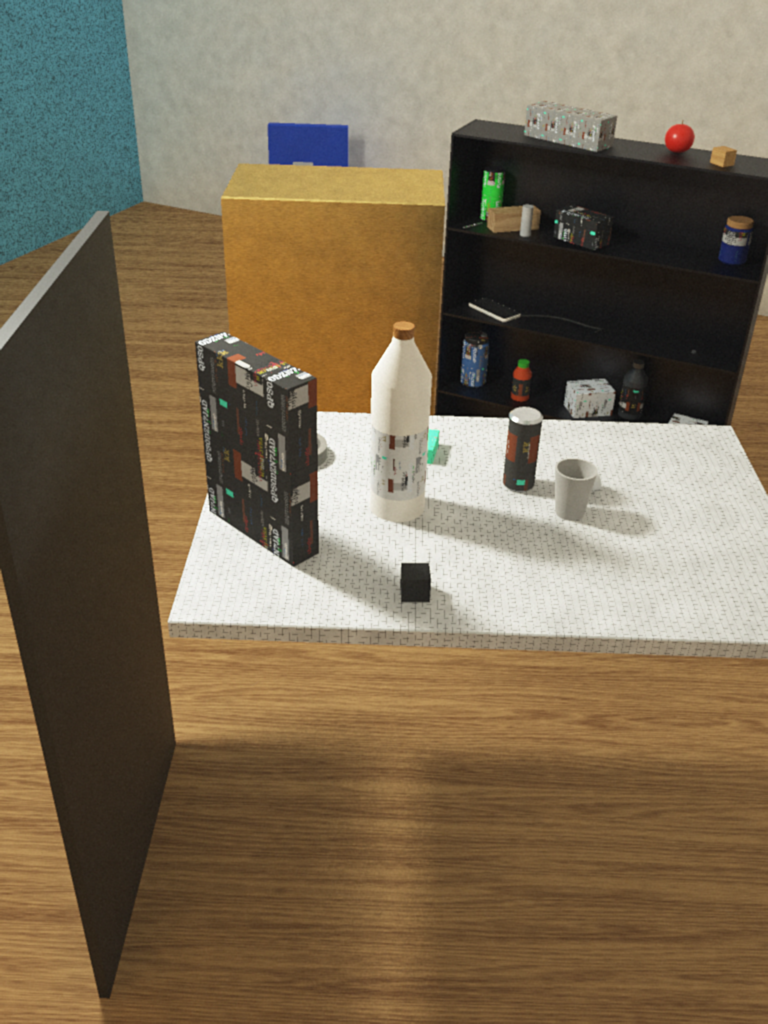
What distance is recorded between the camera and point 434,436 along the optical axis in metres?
1.776

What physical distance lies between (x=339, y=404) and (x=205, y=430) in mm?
1811

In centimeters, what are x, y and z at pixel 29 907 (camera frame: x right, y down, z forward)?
(-70.6, 78.8, 204.8)

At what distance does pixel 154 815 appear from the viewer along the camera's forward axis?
7.264 feet

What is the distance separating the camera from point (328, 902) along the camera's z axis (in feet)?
6.805

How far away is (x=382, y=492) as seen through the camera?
5.205ft

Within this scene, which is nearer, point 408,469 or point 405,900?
point 408,469

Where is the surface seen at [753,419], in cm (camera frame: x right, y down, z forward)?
(137.3, -34.4, 382.0)

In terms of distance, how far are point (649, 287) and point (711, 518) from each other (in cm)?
120.9

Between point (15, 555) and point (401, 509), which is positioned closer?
point (15, 555)

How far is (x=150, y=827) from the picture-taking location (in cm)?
218.0

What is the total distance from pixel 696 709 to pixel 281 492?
1530mm

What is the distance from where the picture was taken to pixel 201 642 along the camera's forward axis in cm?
271.6

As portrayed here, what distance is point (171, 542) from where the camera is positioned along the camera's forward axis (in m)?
3.085

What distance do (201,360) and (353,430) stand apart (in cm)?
43.9

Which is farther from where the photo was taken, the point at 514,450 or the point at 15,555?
the point at 514,450

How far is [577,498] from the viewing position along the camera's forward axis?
5.226ft
